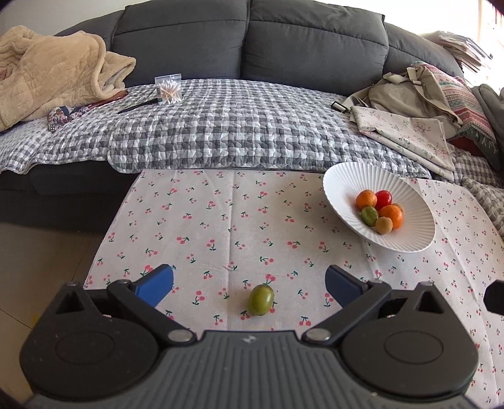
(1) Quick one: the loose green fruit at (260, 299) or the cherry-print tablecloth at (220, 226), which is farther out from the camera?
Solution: That's the cherry-print tablecloth.
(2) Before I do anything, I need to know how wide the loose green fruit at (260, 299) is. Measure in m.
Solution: roughly 0.027 metres
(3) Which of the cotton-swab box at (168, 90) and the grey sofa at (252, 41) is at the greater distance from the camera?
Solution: That would be the grey sofa.
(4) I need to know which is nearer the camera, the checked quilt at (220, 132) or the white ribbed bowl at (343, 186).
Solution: Should be the white ribbed bowl.
